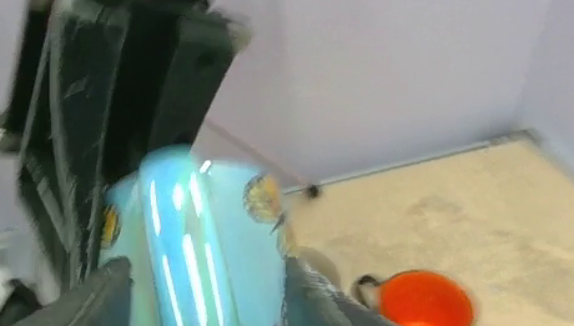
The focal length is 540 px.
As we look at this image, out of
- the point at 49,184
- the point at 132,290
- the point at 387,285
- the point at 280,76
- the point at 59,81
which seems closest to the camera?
the point at 132,290

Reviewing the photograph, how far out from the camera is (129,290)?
134mm

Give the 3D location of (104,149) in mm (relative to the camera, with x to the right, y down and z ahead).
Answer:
(-65, -5, 186)

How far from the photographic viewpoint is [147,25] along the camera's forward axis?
17.9 cm

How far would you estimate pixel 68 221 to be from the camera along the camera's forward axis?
0.194 meters

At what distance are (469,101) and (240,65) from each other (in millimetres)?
385

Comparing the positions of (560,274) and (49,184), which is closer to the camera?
(49,184)

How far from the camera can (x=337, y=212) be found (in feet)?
2.547

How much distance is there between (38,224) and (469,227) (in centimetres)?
62.1

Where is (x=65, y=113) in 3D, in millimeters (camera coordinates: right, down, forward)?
(-73, -17, 171)

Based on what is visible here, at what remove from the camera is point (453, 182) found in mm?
817

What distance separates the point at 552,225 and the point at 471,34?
0.291m

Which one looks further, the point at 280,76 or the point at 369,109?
the point at 369,109

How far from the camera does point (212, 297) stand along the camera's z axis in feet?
0.425

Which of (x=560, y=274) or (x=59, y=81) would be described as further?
(x=560, y=274)

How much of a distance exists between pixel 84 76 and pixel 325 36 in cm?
61.5

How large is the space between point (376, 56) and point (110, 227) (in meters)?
0.673

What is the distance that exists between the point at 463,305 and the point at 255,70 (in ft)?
1.309

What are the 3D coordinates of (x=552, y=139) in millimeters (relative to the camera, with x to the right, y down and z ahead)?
(396, -33, 885)

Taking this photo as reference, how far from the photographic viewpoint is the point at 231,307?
133 millimetres

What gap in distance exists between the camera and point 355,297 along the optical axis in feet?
2.133

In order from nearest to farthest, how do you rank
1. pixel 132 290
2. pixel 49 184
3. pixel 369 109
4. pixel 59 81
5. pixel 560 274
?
pixel 132 290, pixel 59 81, pixel 49 184, pixel 560 274, pixel 369 109

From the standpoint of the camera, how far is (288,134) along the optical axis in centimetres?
82.9
